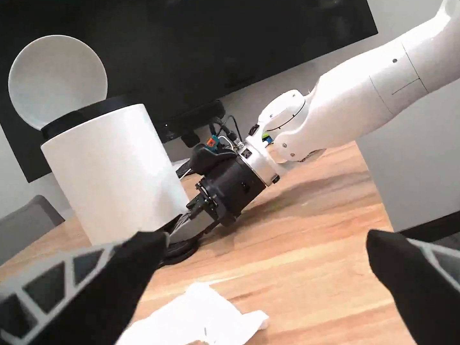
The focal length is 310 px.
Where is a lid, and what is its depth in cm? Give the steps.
Location: (57, 76)
Endpoints: (10, 97), (98, 56)
Span in the image = sqrt((98 - 10)**2 + (97 - 56)**2) = 97 px
Physical span ~ 16.7 cm
Distance from the camera = focal length * physical span / span in the image = 310 * 16.7 / 97 = 53.4 cm
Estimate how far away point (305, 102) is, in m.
0.438
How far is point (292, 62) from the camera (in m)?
1.109
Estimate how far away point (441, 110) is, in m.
1.224
